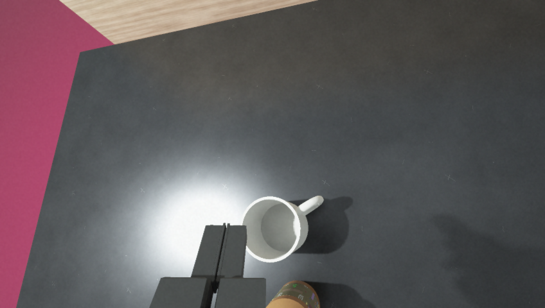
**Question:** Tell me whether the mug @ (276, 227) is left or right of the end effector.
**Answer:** Looks like right.

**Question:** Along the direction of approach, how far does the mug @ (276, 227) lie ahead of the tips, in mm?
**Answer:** Approximately 156 millimeters.

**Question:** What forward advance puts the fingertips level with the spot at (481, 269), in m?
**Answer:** Looks like 0.080 meters.

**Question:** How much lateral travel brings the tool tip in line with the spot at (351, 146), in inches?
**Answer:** For the spot at (351, 146): 5.9 inches right.

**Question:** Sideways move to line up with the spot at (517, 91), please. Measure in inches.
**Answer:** About 14.5 inches right, I think.

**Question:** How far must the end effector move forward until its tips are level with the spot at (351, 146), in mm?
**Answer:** Around 231 millimeters to go.

